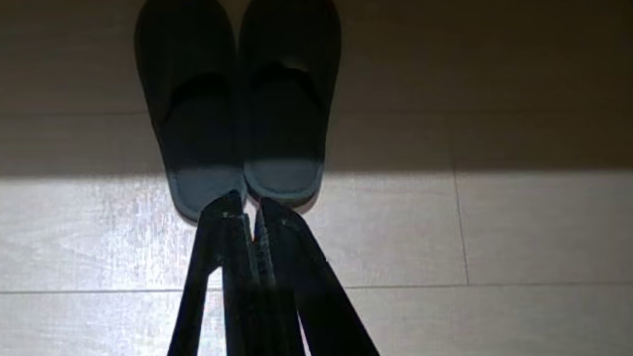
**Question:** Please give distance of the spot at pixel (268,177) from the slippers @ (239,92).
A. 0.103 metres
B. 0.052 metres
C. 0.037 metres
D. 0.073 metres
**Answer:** A

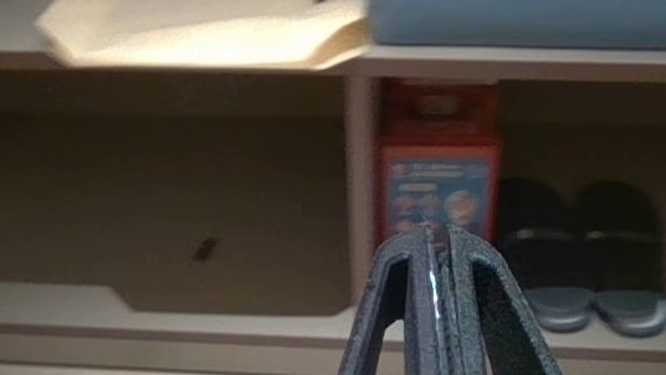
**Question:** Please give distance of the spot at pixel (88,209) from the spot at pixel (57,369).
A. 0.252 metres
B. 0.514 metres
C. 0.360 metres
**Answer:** A

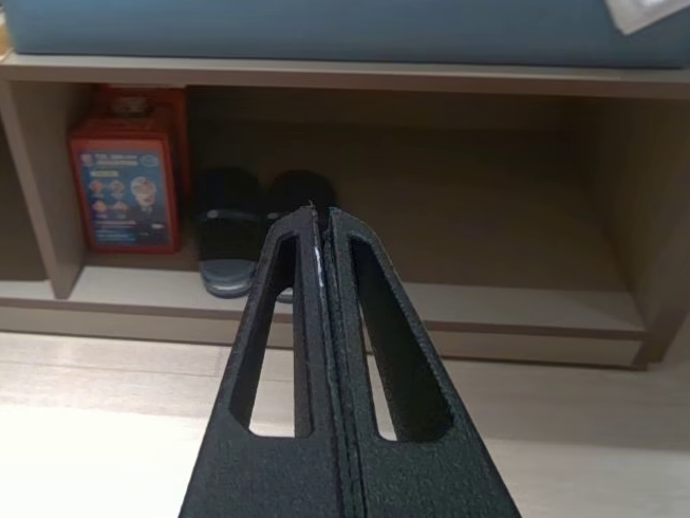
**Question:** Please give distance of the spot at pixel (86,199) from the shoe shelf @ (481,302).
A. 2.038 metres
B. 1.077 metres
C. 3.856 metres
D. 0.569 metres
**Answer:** D

